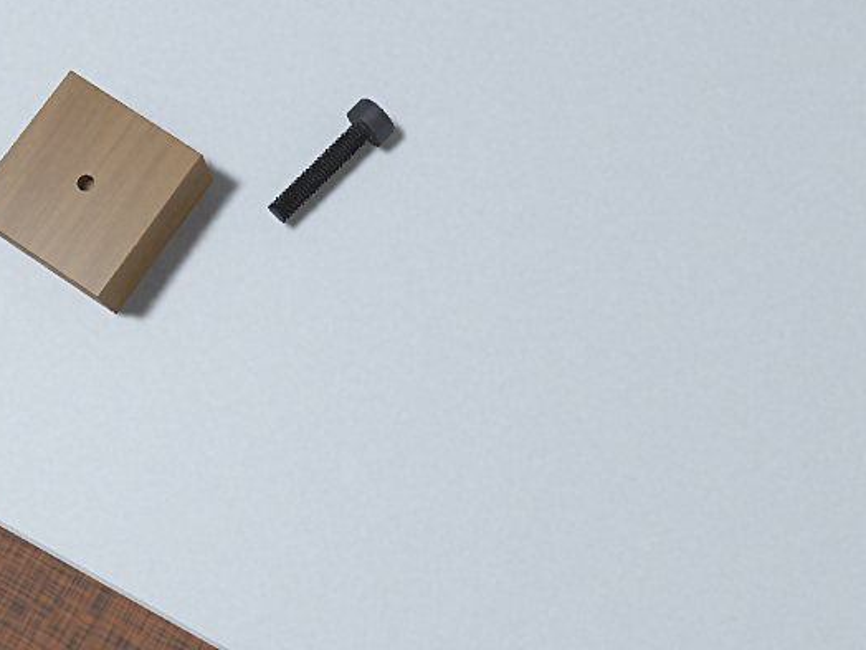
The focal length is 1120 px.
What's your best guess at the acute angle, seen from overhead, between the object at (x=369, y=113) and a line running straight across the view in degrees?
47 deg

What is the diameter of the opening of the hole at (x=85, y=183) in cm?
0.7 centimetres

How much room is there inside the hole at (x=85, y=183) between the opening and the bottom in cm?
0.7 centimetres

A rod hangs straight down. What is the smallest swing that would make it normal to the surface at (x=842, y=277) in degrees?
0 deg

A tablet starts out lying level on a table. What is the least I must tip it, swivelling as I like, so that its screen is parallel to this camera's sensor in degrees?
11 deg

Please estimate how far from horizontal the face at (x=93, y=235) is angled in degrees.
0 deg

